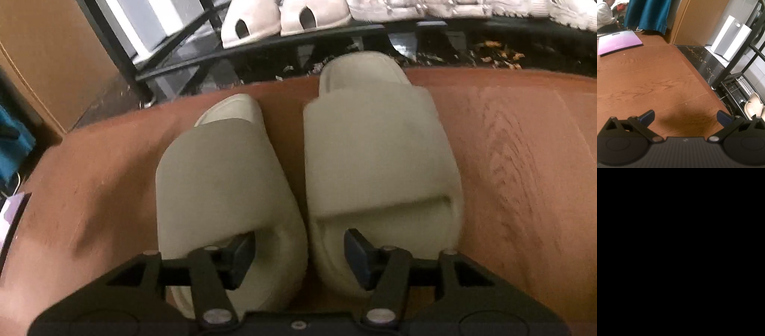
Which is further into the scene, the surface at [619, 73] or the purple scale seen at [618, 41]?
The purple scale seen at [618, 41].
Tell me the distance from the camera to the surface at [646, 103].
27.5 cm.
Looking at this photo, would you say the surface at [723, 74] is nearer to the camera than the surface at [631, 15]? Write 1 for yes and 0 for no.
1
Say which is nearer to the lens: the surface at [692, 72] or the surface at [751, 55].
The surface at [692, 72].
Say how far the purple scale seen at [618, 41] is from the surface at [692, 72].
45.0 cm.
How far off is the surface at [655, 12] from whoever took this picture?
44.5 cm.
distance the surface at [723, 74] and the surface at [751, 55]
143.6 cm.
